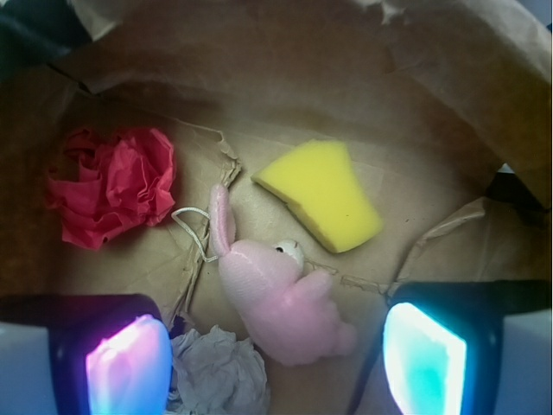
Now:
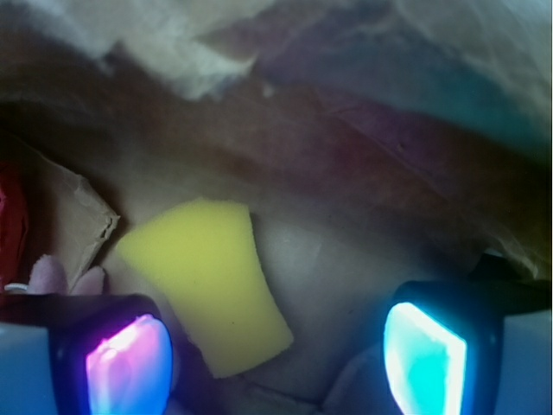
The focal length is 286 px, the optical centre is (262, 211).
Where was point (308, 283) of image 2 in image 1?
[377, 202]
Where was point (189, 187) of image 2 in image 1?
[285, 140]
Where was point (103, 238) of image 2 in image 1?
[230, 179]
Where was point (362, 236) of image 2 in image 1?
[411, 167]
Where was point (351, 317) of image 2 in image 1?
[408, 224]
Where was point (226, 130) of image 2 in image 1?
[315, 96]
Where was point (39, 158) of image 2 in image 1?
[166, 126]
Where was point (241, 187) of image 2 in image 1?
[323, 137]
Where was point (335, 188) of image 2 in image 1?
[391, 133]
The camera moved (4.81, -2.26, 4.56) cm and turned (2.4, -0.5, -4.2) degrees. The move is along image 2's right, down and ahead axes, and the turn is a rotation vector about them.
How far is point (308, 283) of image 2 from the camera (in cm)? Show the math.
In image 1: (377, 202)
Lens distortion: small
Without the rotation = (377, 202) rotated by (-2.4, 0.5, 4.2) degrees = (380, 223)
Disparity in x = 380 − 308 = 72 px
Pixels from centre = 380 − 262 = 118 px
Depth = (focal length × move right − pixels from centre × move ahead) ÷ disparity = (286 × 4.81 − 118 × 4.56) ÷ 72 = (1375.66 − 538.08) ÷ 72 = 837.58 ÷ 72 = 11.6 cm
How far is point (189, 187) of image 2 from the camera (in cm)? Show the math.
In image 1: (285, 140)
Lens distortion: small
Without the rotation = (285, 140) rotated by (-2.4, 0.5, 4.2) degrees = (292, 154)
Disparity in x = 292 − 189 = 103 px
Pixels from centre = 292 − 262 = 30 px
Depth = (focal length × move right − pixels from centre × move ahead) ÷ disparity = (286 × 4.81 − 30 × 4.56) ÷ 103 = (1375.66 − 136.8) ÷ 103 = 1238.86 ÷ 103 = 12.0 cm
